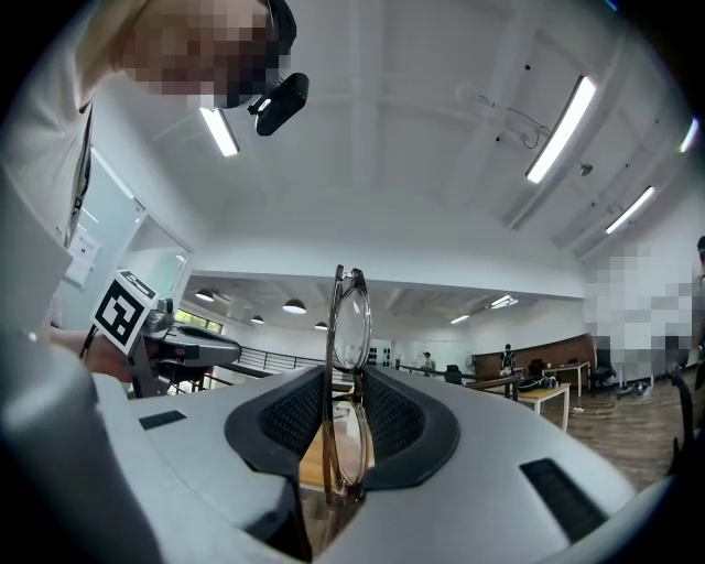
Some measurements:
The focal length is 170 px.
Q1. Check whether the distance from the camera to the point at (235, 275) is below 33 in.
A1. no

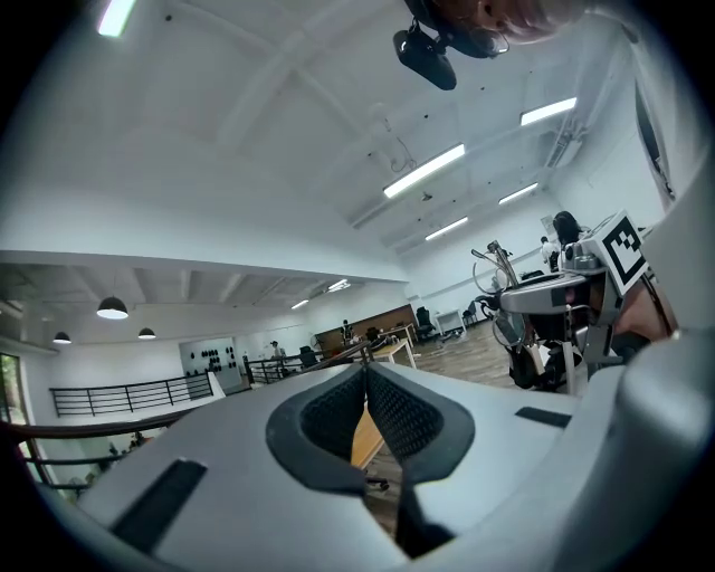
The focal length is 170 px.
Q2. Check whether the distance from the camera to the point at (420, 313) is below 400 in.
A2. yes

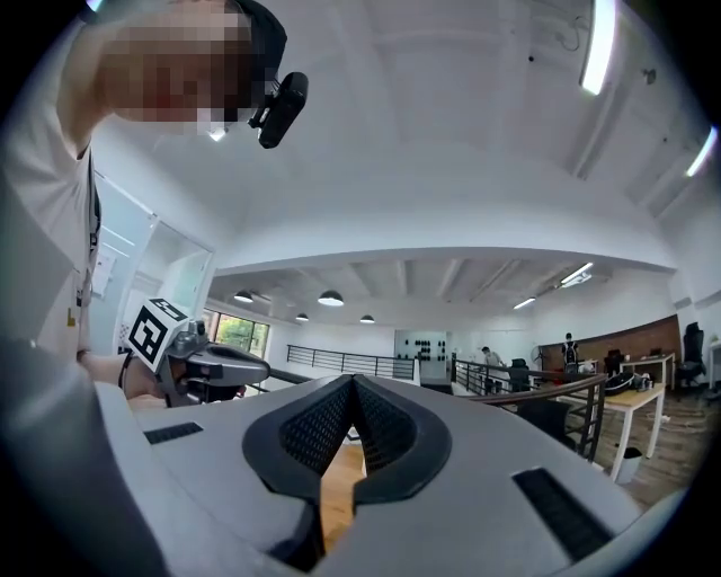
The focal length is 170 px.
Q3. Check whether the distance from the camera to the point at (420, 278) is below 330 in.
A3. yes

